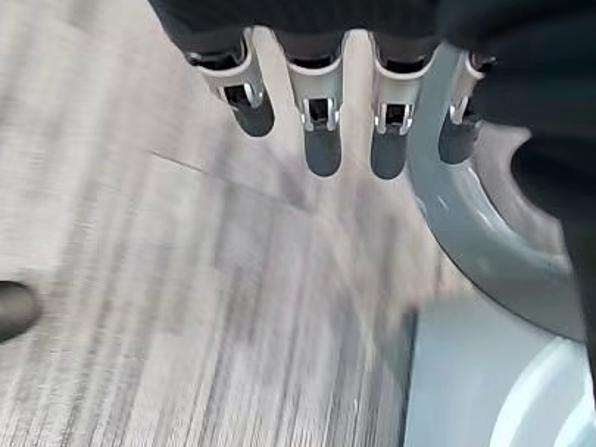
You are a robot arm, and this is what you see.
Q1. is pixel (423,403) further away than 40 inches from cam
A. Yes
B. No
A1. B

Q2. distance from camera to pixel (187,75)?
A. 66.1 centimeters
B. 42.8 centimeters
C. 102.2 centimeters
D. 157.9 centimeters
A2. A

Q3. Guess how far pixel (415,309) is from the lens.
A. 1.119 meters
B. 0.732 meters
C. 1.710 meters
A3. B

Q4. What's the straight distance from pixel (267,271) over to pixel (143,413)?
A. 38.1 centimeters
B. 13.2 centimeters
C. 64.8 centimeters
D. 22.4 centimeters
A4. D

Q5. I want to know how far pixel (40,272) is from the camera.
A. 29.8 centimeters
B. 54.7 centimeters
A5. B

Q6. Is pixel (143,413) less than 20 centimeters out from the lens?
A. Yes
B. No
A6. B

